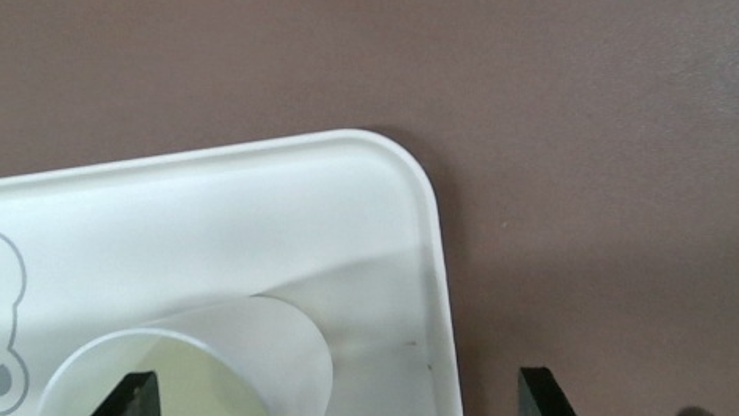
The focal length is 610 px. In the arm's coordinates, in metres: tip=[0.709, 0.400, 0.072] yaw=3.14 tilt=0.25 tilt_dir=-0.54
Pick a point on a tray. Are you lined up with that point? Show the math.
Tray: pixel (0, 273)
Going straight down, the gripper lands at: (387, 316)
Gap right in the picture ~ -0.174 m
Gap up in the picture ~ 0.012 m
Picture right, in the arm's axes = (cos(yaw), sin(yaw)) = (cos(3.14), sin(3.14)) = (-1.000, 0.002)
Picture up, in the arm's axes = (-sin(yaw), cos(yaw)) = (-0.002, -1.000)
Move = gap right * picture right + gap up * picture up = -0.174 * (-1.000, 0.002) + 0.012 * (-0.002, -1.000) = (0.174, -0.012) m
New position = tip + move = (0.709, 0.400) + (0.174, -0.012) = (0.883, 0.388) m
Length of the move = sqrt(0.174**2 + (-0.012)**2) = 0.174 m
Lined up (within 0.02 m)? 0.174 >= 0.02, so no
